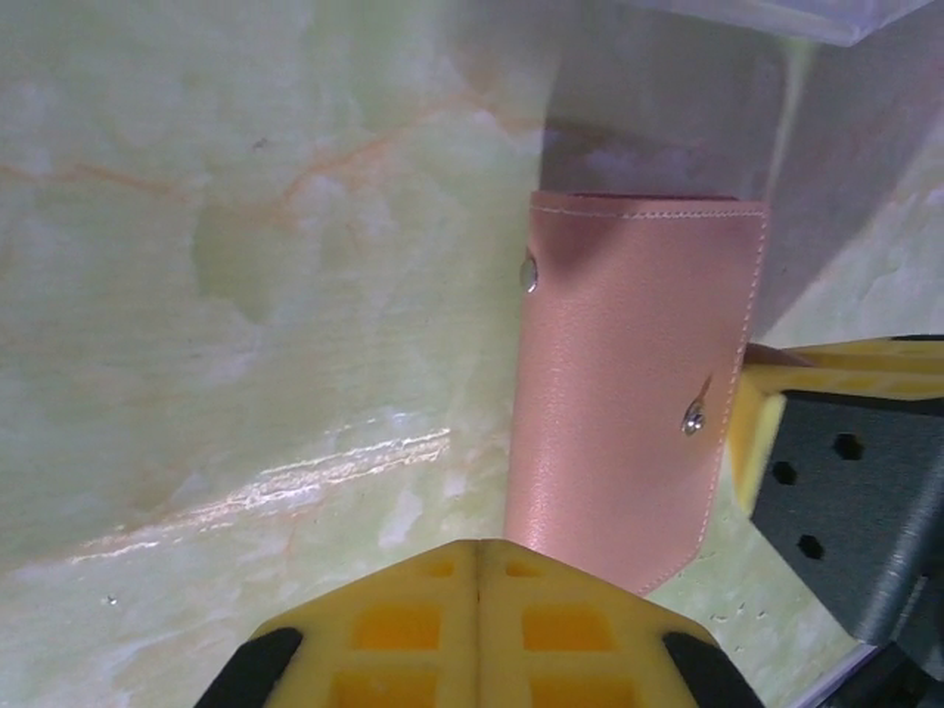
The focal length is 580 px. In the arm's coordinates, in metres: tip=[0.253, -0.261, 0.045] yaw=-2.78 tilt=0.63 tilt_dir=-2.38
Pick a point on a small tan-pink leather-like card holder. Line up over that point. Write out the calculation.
Small tan-pink leather-like card holder: pixel (640, 286)
Where the gripper would land: (392, 458)
Error right in the image: about 0.054 m
Error up in the image: about 0.034 m
Image right, in the arm's axes = (cos(yaw), sin(yaw)) = (cos(-2.78), sin(-2.78)) = (-0.935, -0.354)
Image up, in the arm's axes = (-sin(yaw), cos(yaw)) = (0.354, -0.935)
Move = error right * image right + error up * image up = 0.054 * (-0.935, -0.354) + 0.034 * (0.354, -0.935) = (-0.038, -0.051) m
Goal = tip + move = (0.253, -0.261) + (-0.038, -0.051) = (0.215, -0.312) m
Distance to move = sqrt((-0.038)^2 + (-0.051)^2) = 0.064 m
Lined up to begin with (within 0.02 m)? 0.064 >= 0.02, so no
